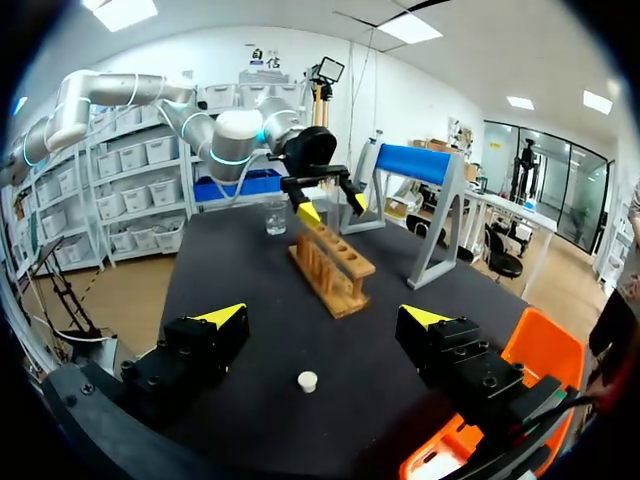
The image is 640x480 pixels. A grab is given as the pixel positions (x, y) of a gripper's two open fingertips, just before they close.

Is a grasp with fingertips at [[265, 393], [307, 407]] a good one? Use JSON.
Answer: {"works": false, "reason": "misses"}

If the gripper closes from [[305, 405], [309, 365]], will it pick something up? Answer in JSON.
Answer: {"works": true}

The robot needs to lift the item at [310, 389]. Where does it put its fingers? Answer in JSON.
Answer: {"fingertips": [[290, 385], [325, 383]]}

